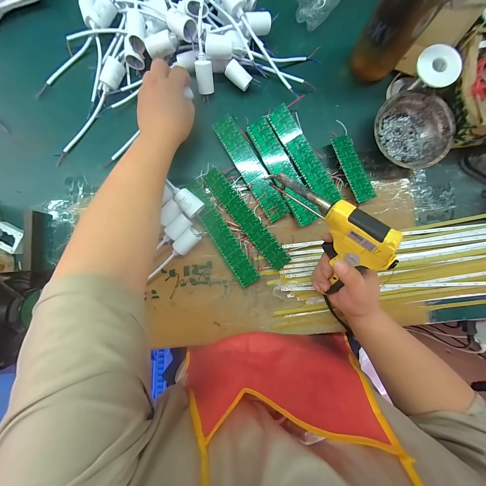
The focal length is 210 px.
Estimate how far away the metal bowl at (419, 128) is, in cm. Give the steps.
Opposite edges: (373, 128), (455, 128)
True span ≈ 14.2 cm
Span in the image = 455 - 373 = 82 px
Depth = focal length · true span / span in the image = 210 · 14.2 / 82 = 36.4 cm
